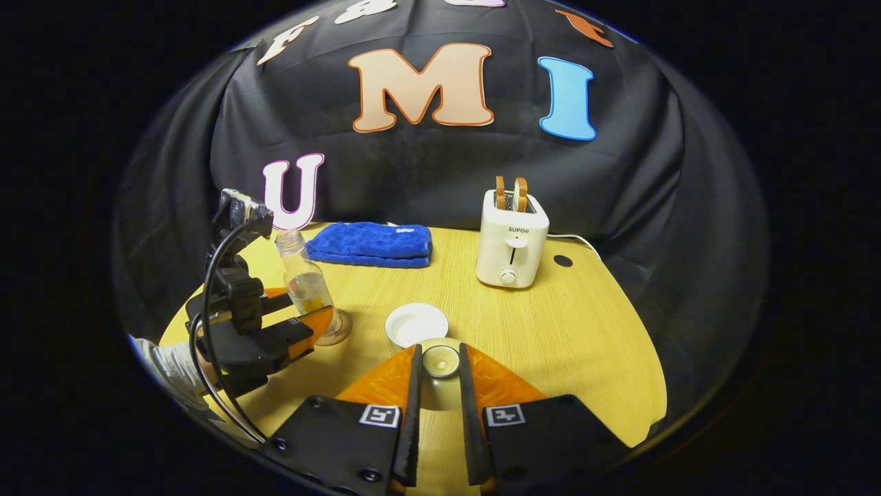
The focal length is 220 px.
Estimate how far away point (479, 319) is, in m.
0.366
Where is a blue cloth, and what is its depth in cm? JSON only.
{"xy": [359, 243], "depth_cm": 53.3}
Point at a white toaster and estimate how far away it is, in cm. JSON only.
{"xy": [512, 229], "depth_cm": 36.6}
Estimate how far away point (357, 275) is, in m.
0.473
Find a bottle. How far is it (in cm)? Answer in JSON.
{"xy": [304, 276], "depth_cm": 25.4}
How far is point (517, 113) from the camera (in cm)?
44.1
